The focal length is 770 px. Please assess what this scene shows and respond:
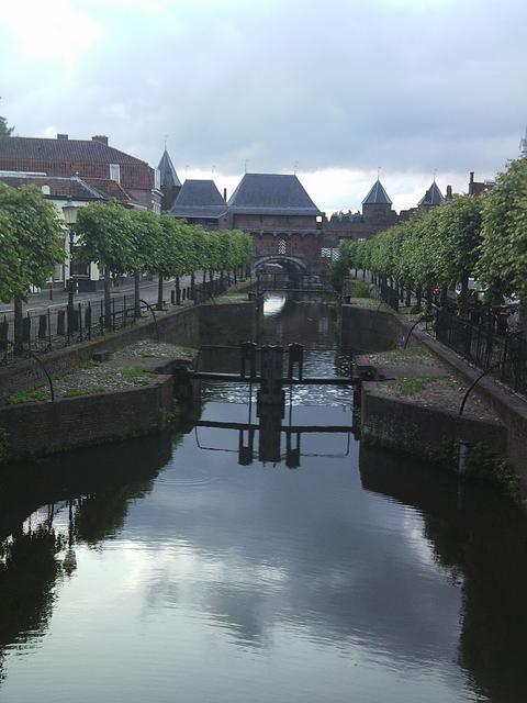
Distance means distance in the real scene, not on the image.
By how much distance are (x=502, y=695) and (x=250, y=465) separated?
980 cm

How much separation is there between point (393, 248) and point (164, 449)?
24729 mm

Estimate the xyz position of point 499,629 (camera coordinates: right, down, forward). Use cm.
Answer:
(312, 369, 1020)

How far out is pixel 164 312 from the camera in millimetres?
33625

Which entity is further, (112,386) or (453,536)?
(112,386)

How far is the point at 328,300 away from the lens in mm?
70562

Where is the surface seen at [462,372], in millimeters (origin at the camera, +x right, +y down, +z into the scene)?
(4983, 535, 19250)

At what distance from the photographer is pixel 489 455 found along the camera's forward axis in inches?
595

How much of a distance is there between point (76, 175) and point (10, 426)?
38.8 m

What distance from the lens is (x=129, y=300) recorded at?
36.7m

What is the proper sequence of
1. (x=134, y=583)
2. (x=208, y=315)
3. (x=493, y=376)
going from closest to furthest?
(x=134, y=583), (x=493, y=376), (x=208, y=315)

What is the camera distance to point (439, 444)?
52.9 ft

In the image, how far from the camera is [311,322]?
171 feet

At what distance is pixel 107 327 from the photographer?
25.5 m

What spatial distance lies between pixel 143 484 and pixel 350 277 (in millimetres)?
63507

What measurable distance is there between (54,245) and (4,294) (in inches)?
151

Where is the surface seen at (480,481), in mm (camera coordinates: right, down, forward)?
(4287, 2572, 15219)

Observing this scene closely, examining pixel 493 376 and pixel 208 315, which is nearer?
pixel 493 376

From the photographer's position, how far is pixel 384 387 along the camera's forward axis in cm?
1948

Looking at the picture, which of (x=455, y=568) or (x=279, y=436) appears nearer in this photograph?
(x=455, y=568)

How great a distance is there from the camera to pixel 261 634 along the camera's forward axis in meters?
9.98

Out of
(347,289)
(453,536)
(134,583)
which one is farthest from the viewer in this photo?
(347,289)

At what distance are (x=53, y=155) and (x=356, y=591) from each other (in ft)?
181
